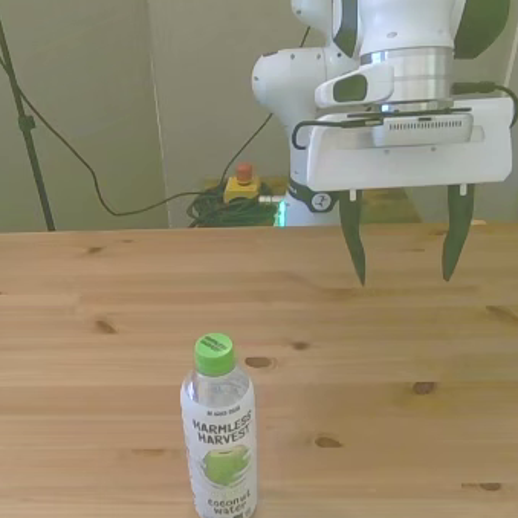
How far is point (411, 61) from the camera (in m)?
0.53
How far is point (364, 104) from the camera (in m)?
0.55
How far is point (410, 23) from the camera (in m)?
0.53
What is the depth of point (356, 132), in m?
0.57
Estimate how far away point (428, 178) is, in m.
0.58
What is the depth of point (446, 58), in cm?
54.0
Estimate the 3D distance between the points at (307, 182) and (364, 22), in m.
0.16
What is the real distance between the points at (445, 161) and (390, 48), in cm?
12.0
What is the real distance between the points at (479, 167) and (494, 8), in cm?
16.6
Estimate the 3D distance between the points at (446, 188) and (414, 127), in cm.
7.2
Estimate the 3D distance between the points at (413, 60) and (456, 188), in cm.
13.4
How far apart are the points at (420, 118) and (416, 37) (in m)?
0.07
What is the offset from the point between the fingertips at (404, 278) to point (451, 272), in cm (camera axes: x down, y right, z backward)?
-0.6, 4.4, 1.5
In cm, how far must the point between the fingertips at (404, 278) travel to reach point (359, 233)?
7.1
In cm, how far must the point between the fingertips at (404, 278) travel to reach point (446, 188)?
10.0
